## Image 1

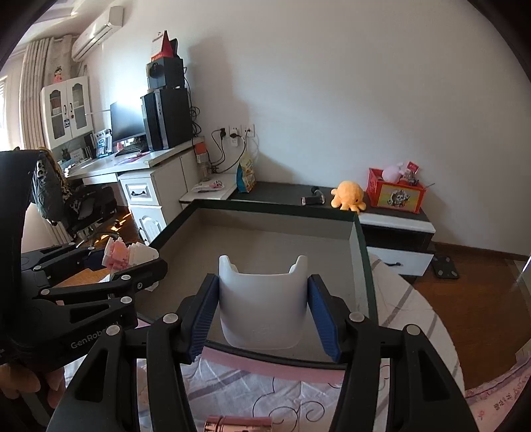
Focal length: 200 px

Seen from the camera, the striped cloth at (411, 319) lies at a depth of 18.4cm.
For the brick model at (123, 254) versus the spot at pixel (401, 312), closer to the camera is the brick model at (123, 254).
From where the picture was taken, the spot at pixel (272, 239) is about 33.3cm away.
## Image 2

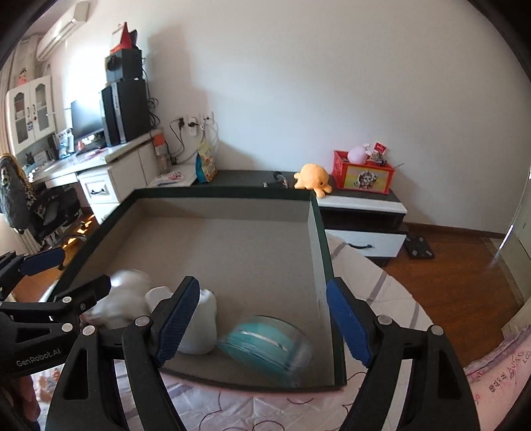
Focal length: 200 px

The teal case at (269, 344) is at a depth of 12.6cm.
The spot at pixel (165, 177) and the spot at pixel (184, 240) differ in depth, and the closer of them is the spot at pixel (184, 240).
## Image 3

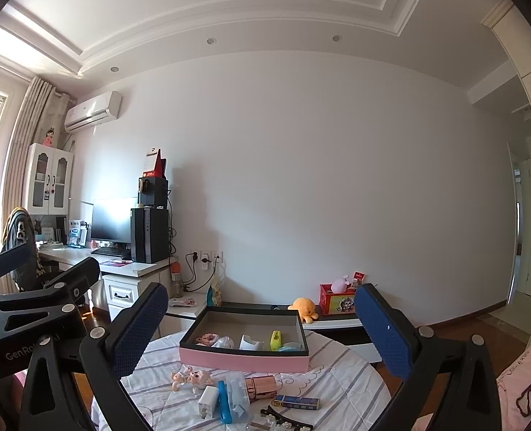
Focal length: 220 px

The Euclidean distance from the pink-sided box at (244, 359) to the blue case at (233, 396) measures 12.9cm.
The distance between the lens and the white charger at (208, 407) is 24.4cm.
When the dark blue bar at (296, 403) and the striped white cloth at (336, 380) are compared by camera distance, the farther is the striped white cloth.
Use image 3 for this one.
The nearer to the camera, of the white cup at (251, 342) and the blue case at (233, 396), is the blue case.
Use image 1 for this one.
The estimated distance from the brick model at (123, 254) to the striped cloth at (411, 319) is 32.1cm.
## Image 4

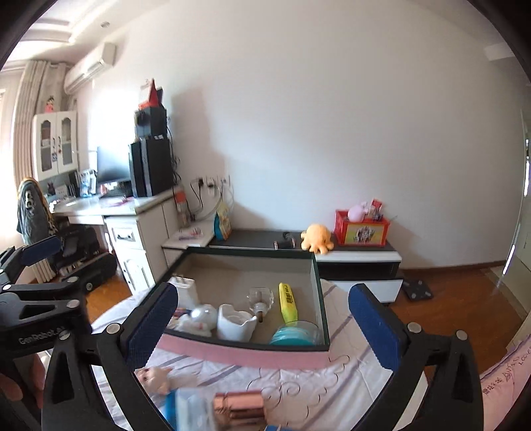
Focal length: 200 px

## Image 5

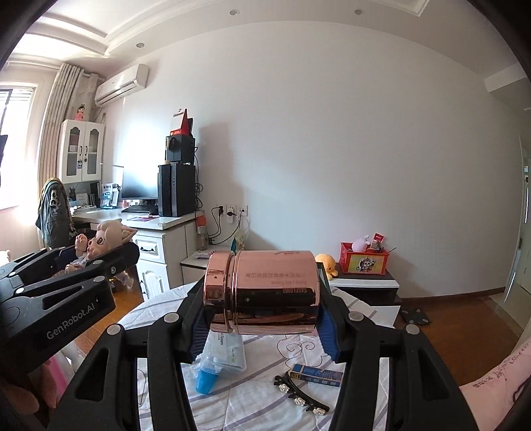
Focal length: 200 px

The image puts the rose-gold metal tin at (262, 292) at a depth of 8.5cm.
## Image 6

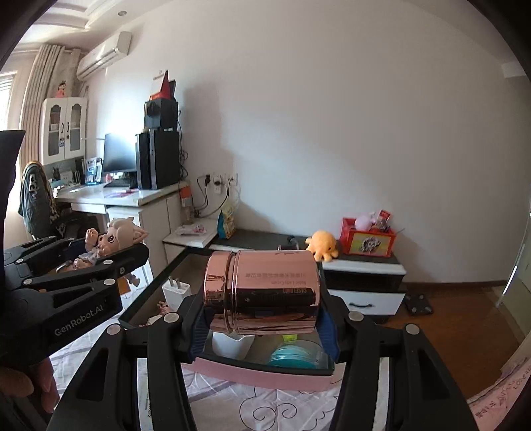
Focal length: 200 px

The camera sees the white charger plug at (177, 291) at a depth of 25.4cm.
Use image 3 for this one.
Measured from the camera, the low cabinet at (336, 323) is 123.1cm away.
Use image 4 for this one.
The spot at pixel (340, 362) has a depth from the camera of 22.1cm.
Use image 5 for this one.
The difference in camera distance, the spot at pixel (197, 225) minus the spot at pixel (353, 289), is 36.5cm.
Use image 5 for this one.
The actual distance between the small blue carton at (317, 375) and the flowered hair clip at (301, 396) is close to 4.4cm.
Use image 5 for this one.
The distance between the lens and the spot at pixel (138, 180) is 152.1cm.
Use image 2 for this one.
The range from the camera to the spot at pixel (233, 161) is 123.3cm.
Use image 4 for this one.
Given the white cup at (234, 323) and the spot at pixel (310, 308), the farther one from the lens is the spot at pixel (310, 308).
